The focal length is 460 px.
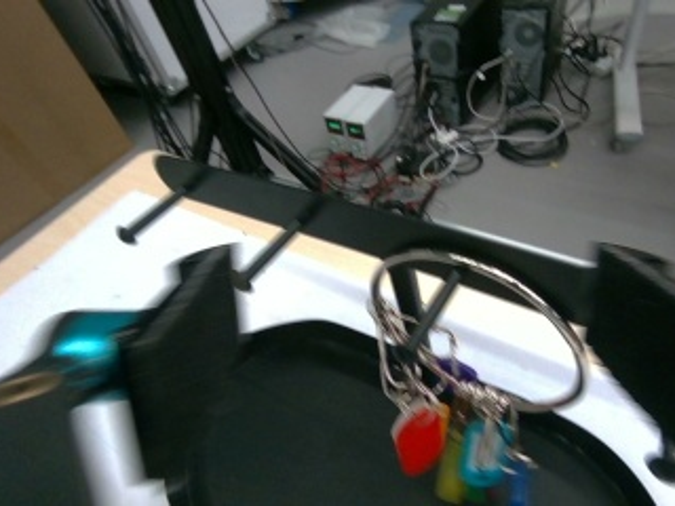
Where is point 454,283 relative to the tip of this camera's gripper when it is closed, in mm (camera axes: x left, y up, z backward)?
(-22, -3, -33)

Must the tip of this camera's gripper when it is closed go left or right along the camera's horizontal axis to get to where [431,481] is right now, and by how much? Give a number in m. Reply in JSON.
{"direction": "right", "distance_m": 0.041}

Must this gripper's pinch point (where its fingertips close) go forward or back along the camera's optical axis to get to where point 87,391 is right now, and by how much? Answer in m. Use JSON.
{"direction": "back", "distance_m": 0.052}

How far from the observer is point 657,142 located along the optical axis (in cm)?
135.2

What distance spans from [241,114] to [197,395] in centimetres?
142.5

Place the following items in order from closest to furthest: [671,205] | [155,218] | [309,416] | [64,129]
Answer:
1. [155,218]
2. [309,416]
3. [671,205]
4. [64,129]

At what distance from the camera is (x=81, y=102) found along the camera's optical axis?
5.608ft

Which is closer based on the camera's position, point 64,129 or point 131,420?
point 131,420

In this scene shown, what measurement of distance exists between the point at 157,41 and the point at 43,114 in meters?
0.495

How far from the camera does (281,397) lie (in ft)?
1.095

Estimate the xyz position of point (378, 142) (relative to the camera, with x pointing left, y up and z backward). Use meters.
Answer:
(-0.142, 0.376, -1.551)

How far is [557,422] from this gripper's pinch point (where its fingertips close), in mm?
206

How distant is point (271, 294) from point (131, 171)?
34.4 cm

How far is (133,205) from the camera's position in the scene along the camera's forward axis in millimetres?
541

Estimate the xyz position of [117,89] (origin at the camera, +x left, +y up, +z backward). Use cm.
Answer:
(105.0, 78.2, -224.5)

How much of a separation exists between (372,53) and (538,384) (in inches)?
80.66

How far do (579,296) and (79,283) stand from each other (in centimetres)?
47.3

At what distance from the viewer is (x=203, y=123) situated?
1.408m

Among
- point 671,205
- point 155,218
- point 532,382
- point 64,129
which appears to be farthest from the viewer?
point 64,129

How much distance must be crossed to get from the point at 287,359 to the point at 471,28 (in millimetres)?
1391

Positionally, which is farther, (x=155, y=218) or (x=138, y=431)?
(x=155, y=218)

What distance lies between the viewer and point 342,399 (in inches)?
12.66

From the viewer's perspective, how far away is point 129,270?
466 millimetres

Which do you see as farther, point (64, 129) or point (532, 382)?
point (64, 129)

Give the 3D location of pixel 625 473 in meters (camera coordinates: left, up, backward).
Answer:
(-0.153, -0.117, -0.233)

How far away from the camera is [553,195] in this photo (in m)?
1.304

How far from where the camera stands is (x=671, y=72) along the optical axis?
5.134ft
